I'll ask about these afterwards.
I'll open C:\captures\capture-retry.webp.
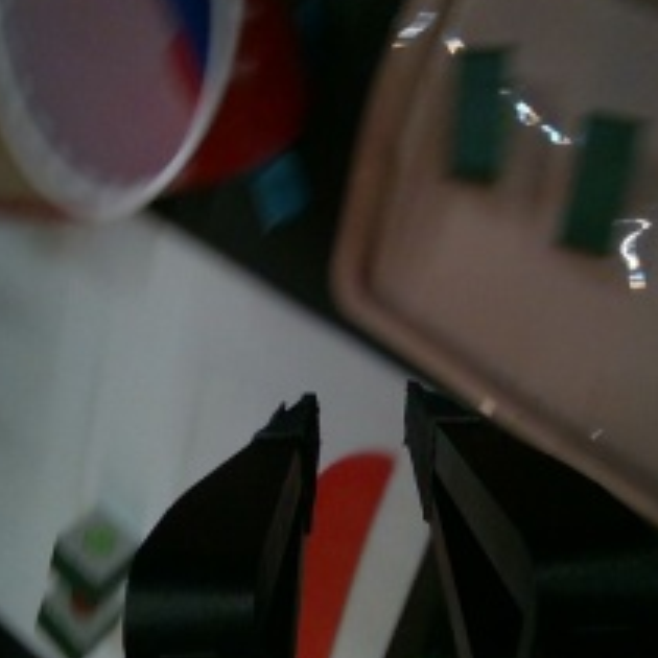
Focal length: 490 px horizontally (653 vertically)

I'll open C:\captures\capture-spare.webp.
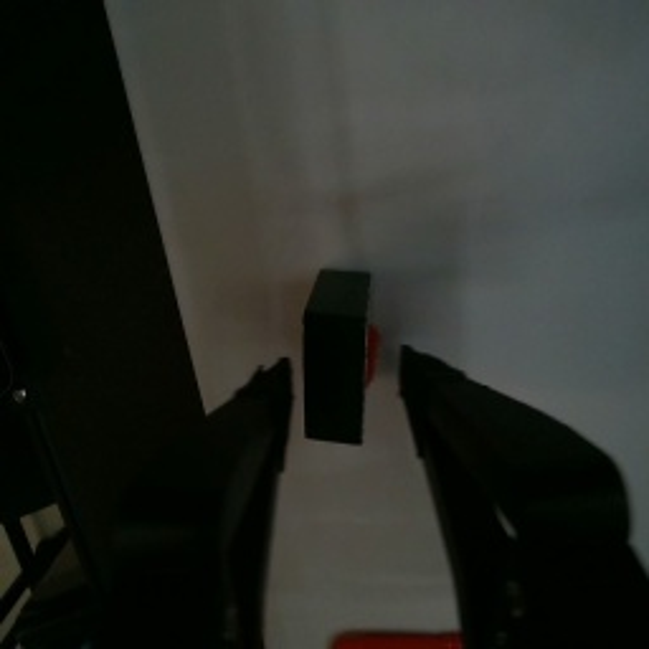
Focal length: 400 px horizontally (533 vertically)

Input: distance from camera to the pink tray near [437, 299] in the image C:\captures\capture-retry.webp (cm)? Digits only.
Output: 24.4
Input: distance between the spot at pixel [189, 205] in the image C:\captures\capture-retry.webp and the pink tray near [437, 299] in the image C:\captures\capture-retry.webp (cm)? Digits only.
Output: 15.3
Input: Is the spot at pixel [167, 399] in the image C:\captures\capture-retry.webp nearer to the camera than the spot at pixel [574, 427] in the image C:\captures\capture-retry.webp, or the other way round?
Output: spot at pixel [574, 427] in the image C:\captures\capture-retry.webp
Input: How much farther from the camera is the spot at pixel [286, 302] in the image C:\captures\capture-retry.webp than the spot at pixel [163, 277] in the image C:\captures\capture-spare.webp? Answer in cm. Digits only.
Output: 9.4
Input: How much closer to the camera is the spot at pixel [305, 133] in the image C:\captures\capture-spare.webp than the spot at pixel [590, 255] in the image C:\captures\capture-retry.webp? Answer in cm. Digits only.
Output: 6.3
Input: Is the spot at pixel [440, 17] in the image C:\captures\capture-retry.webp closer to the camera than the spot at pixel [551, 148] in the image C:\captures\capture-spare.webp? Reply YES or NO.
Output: NO
